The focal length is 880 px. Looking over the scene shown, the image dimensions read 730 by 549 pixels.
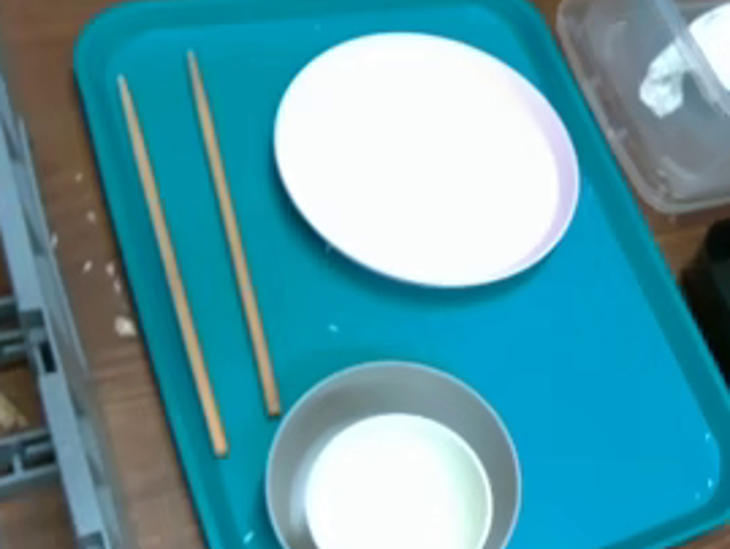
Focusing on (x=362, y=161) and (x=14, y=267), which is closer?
(x=14, y=267)

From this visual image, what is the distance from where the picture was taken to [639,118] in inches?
23.06

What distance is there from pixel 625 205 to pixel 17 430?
0.367 m

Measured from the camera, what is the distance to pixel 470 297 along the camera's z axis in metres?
0.524

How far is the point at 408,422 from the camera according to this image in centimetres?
45.3

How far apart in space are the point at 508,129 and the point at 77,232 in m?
0.262

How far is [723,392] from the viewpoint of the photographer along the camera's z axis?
49.8cm

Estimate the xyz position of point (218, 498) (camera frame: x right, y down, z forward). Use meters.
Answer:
(-0.069, 0.110, 0.447)

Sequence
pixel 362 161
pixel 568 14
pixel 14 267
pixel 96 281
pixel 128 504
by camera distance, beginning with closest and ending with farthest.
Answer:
pixel 14 267 < pixel 128 504 < pixel 96 281 < pixel 362 161 < pixel 568 14

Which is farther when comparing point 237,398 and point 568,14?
point 568,14

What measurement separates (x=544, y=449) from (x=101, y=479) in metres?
0.228

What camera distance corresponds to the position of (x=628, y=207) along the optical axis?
1.831ft

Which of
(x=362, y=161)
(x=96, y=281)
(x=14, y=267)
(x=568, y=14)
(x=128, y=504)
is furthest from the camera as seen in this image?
(x=568, y=14)

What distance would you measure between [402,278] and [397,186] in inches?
2.73

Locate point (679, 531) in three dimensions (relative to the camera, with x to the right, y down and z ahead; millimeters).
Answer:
(174, 143, 460)

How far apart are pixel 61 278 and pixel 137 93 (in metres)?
0.130

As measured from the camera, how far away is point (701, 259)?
0.524 m

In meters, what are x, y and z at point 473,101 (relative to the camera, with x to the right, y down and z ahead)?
(0.073, -0.113, 0.585)

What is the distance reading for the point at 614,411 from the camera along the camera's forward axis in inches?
19.62

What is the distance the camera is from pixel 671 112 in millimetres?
549

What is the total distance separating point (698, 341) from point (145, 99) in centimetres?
35.8

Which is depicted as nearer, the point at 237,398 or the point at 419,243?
the point at 237,398

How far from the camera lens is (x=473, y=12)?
2.087ft
